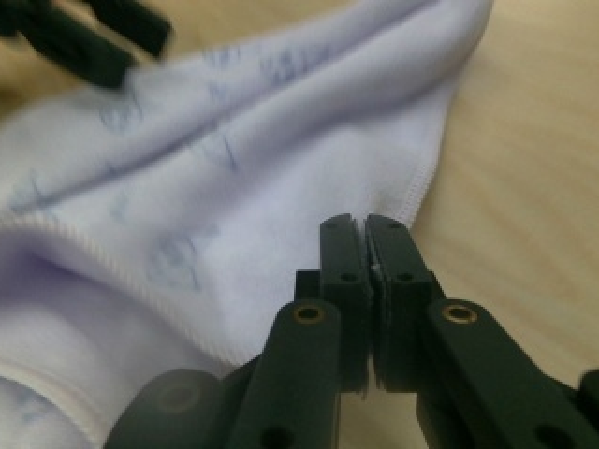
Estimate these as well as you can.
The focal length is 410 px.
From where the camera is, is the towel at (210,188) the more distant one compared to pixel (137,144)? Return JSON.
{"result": false}
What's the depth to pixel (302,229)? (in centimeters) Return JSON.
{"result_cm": 13.7}
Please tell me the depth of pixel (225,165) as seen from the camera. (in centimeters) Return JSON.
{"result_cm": 15.9}
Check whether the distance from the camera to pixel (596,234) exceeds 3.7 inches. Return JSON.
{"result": true}
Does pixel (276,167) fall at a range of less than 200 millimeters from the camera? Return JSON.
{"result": true}
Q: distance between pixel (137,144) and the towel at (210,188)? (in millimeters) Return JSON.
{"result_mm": 50}
